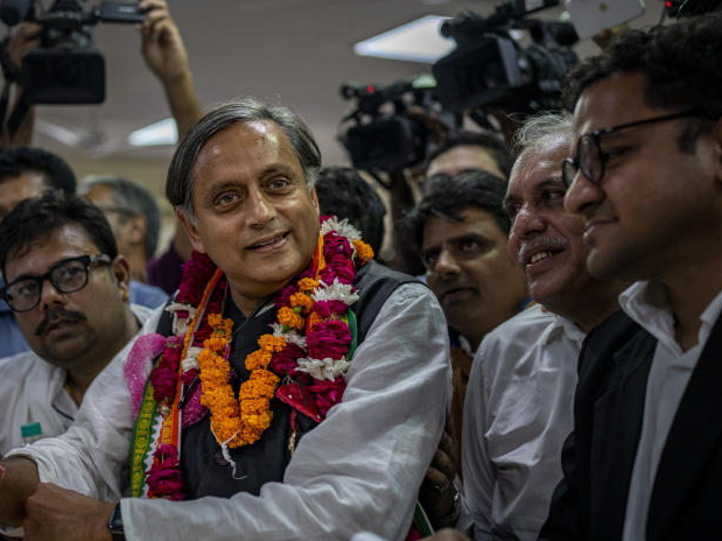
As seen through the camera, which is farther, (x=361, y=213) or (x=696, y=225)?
(x=361, y=213)

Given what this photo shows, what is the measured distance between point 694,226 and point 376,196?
56.6 inches

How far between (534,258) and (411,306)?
1.23 feet

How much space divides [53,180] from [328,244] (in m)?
1.54

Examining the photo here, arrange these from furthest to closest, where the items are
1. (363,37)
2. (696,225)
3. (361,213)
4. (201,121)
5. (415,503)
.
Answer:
(363,37), (361,213), (201,121), (415,503), (696,225)

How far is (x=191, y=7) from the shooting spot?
18.3ft

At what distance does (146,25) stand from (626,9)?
1.68 m

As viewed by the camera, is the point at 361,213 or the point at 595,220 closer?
the point at 595,220

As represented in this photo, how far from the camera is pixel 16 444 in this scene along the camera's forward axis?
7.26 feet

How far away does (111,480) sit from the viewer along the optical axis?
1.91m

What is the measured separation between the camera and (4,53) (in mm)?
3294

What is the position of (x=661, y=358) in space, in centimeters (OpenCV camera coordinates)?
(46, 13, 142)

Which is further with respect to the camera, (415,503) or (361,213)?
(361,213)

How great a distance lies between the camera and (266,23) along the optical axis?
5.95m

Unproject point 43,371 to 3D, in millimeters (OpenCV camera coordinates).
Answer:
(-849, 271, 2342)

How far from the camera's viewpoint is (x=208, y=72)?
6.95m

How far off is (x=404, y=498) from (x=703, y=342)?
1.74 feet

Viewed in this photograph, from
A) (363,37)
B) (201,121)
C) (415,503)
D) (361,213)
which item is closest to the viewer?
(415,503)

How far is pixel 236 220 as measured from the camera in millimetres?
1786

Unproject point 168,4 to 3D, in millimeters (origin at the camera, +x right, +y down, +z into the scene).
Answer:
(-1195, -1657, 5505)

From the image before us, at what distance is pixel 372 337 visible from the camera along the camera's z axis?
1659mm

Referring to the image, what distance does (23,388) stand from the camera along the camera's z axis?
2.30 metres

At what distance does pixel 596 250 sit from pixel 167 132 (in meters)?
8.24
